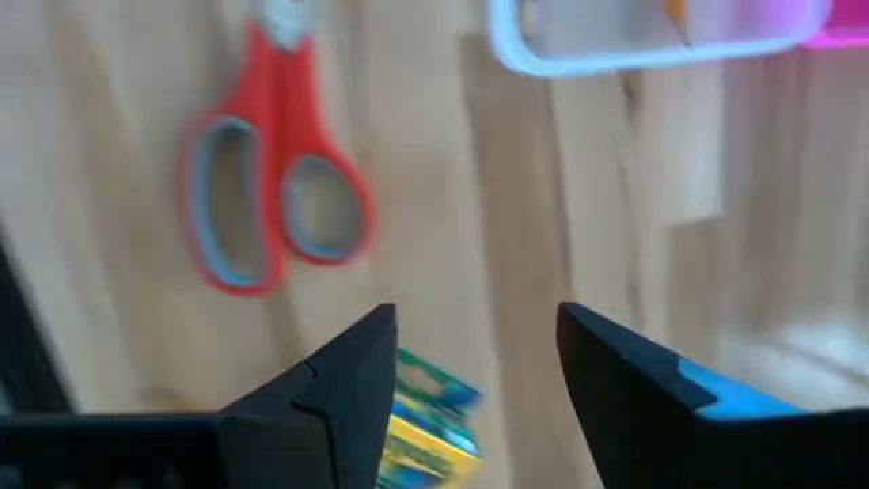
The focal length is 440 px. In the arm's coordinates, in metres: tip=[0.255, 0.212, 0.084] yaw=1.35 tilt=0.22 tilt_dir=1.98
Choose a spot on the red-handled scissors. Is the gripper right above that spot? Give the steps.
Red-handled scissors: pixel (266, 113)
Spot straight below the gripper: (427, 239)
Error right in the picture ~ -0.062 m
Error up in the picture ~ 0.055 m
Picture right, in the arm's axes = (cos(yaw), sin(yaw)) = (cos(1.35), sin(1.35)) = (0.219, 0.976)
Picture up, in the arm's axes = (-sin(yaw), cos(yaw)) = (-0.976, 0.219)
Move = error right * picture right + error up * picture up = -0.062 * (0.219, 0.976) + 0.055 * (-0.976, 0.219) = (-0.067, -0.048) m
Goal = tip + move = (0.255, 0.212) + (-0.067, -0.048) = (0.188, 0.164) m
Length of the move = sqrt((-0.067)**2 + (-0.048)**2) = 0.082 m
Lined up (within 0.02 m)? 0.082 >= 0.02, so no
